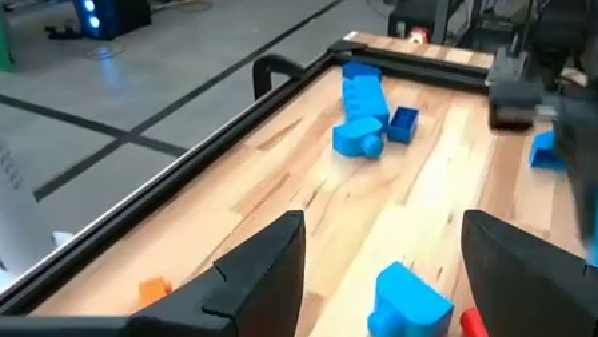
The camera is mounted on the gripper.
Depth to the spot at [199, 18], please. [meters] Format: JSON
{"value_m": 3.836}
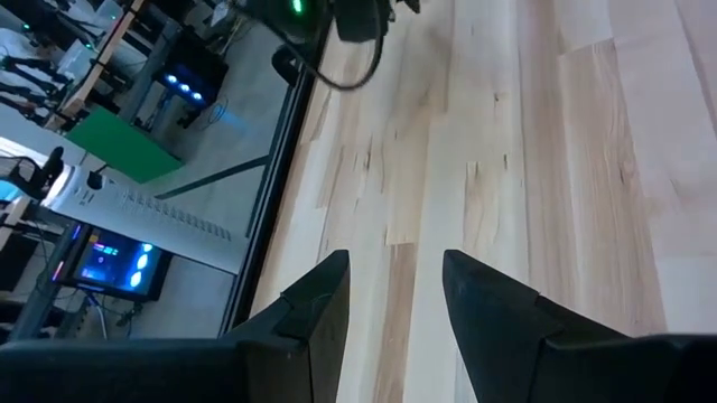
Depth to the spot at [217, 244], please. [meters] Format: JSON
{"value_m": 1.470}
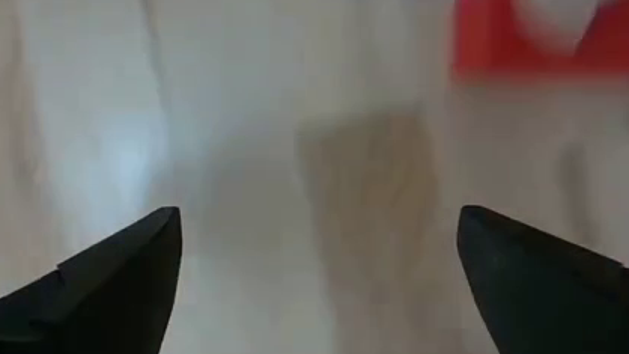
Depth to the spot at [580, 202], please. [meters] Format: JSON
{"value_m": 0.185}
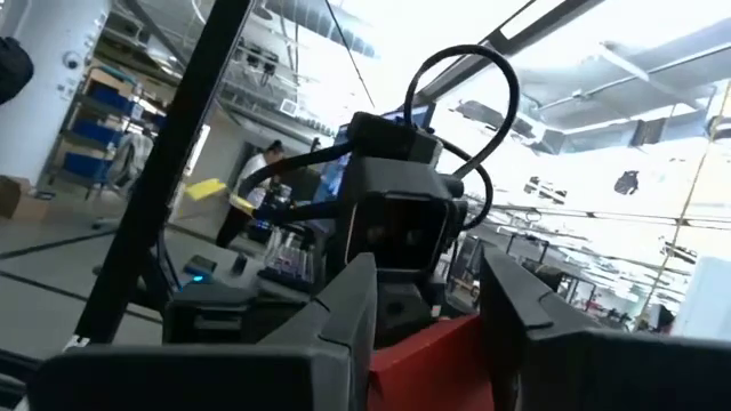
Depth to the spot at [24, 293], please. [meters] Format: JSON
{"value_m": 2.205}
